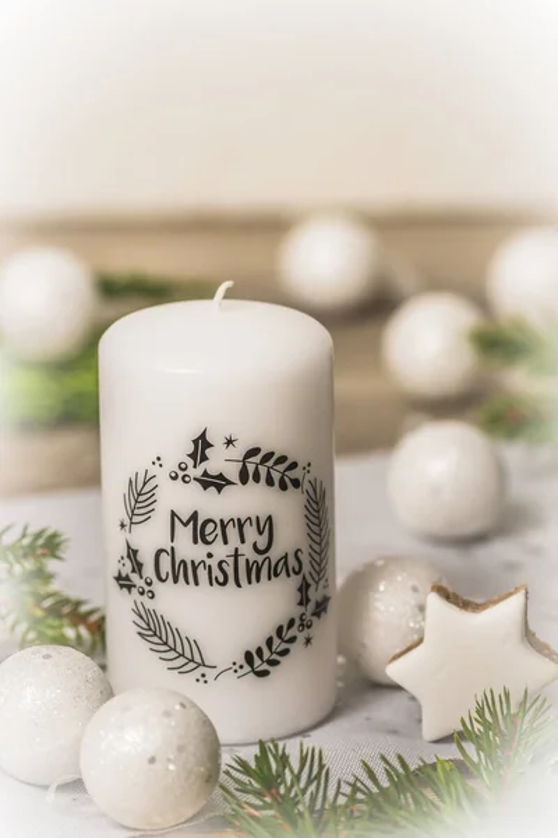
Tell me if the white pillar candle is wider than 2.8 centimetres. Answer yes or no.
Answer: yes
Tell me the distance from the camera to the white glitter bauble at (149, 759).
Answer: 56.1 centimetres
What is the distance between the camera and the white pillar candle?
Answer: 60.5 centimetres
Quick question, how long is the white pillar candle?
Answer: 13.1 centimetres
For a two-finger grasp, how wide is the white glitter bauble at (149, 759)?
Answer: 3.8 centimetres
